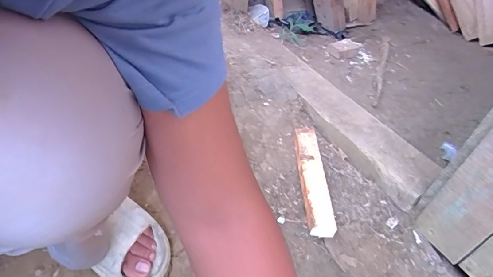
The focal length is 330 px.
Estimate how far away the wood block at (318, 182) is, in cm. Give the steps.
Edges: (300, 128), (324, 237)
Physical span: about 24.6 cm
Apparent span = sqrt((324 - 300)^2 + (237 - 128)^2) = 112 px
Distance = focal length * physical span / apparent span = 330 * 24.6 / 112 = 72.5 cm
